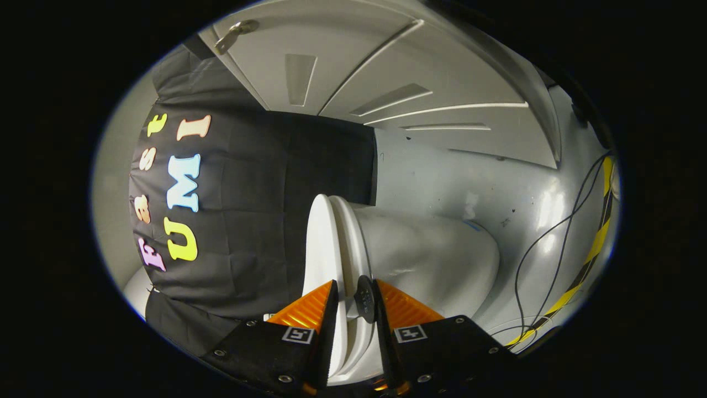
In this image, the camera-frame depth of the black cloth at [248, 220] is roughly 86.6 centimeters.
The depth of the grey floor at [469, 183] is 33.9 centimeters.
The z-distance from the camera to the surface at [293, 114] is 88.3 centimeters.
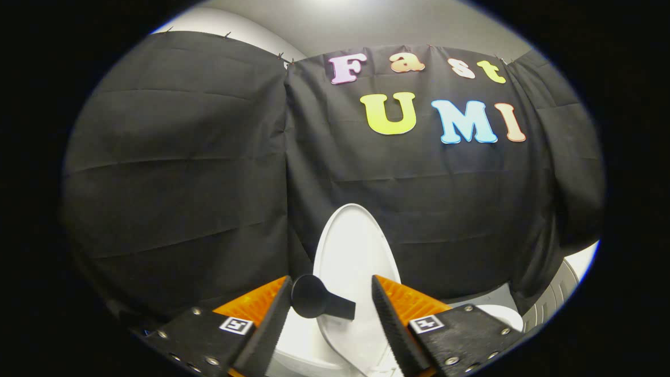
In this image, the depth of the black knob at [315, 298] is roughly 13.8 centimeters.
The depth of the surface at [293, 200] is 115.0 centimeters.
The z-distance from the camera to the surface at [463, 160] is 81.9 centimeters.
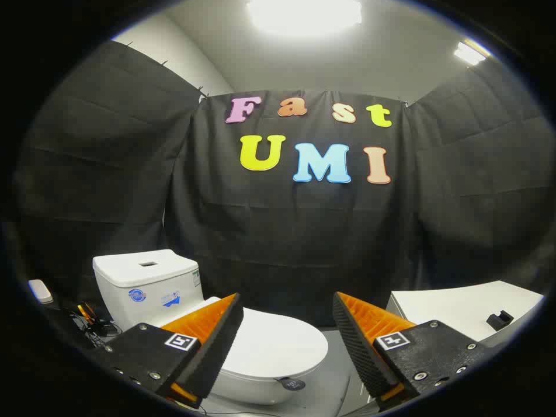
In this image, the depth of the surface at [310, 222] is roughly 109.7 centimeters.
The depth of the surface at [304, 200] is 112.4 centimeters.
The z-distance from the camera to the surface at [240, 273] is 111.7 centimeters.
